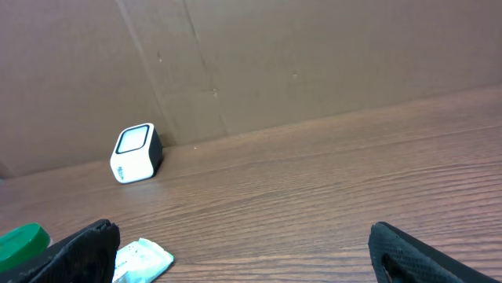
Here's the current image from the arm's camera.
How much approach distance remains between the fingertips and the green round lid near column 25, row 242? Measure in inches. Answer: 6.2 inches
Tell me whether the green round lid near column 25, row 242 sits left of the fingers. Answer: Yep
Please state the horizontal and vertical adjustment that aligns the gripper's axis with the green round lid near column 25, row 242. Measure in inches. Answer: 10.9 inches left, 6.8 inches down
